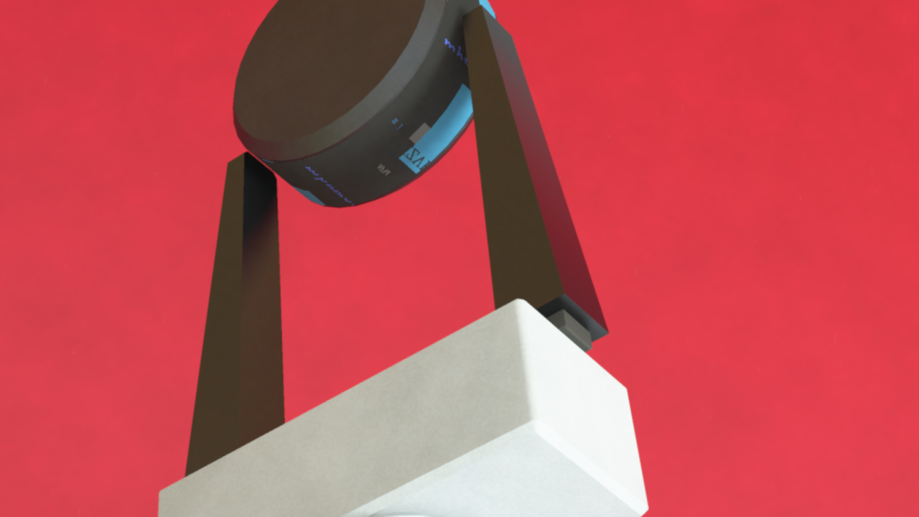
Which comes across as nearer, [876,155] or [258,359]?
[258,359]

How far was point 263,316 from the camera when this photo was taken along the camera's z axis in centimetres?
51.9

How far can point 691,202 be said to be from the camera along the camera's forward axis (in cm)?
137.0

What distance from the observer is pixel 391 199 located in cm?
133.8

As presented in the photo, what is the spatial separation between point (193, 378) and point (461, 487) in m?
0.863

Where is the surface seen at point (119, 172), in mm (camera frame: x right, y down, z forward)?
(-254, -64, 1321)

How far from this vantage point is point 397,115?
0.516 metres

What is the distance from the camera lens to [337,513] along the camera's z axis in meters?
0.417

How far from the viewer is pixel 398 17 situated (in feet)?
1.720

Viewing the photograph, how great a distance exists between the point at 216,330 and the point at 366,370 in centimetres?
75.8

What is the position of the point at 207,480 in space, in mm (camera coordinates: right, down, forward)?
(-65, 57, 454)

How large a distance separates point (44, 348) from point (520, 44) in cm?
45.0

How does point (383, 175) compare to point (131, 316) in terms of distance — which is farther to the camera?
point (131, 316)

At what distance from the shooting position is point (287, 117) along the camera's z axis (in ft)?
1.748

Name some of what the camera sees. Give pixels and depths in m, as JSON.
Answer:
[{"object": "can", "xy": [355, 93], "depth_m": 0.517}]

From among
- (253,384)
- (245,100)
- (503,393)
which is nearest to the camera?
(503,393)

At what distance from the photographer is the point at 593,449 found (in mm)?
412

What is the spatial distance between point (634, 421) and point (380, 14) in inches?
30.79
